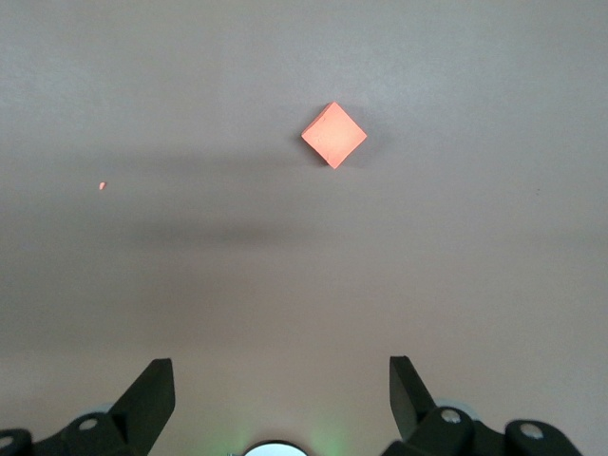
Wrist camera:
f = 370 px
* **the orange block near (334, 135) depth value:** 466 mm.
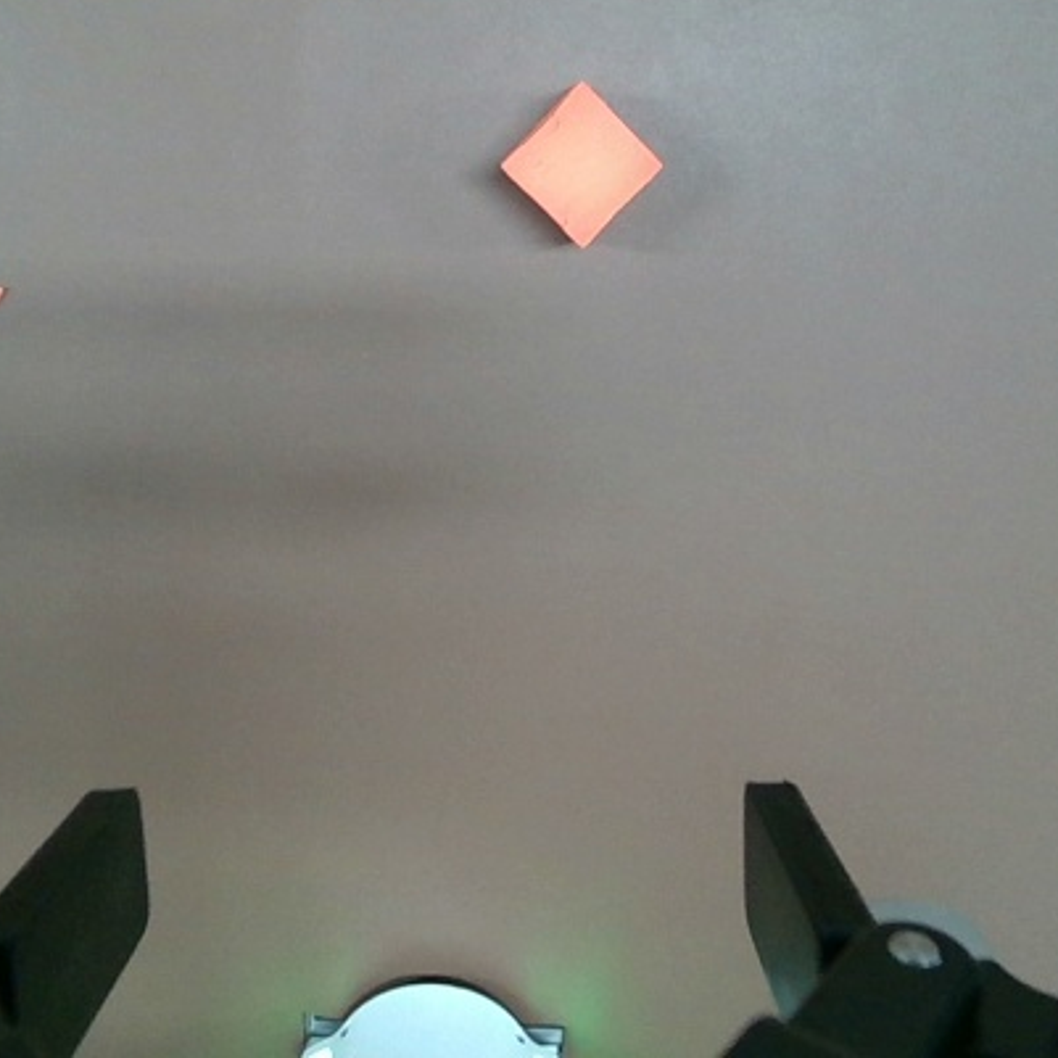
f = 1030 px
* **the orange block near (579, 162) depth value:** 523 mm.
